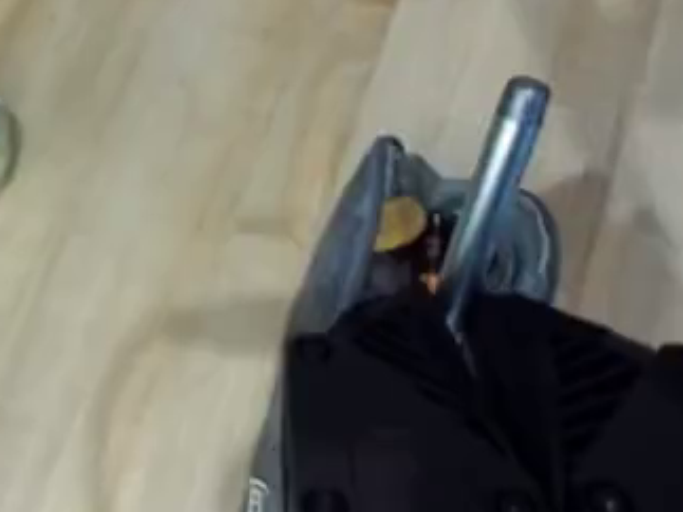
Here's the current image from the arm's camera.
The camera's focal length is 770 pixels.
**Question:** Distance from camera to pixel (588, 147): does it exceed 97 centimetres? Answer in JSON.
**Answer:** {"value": false}

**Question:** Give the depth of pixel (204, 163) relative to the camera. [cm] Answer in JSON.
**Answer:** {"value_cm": 42.0}

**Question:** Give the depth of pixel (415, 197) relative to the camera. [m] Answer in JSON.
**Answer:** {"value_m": 0.383}

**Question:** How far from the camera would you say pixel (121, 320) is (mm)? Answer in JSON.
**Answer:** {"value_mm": 401}

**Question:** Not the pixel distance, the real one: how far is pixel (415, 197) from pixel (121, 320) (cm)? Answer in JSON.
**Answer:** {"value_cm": 16.6}

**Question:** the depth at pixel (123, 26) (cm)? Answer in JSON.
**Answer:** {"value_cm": 43.9}

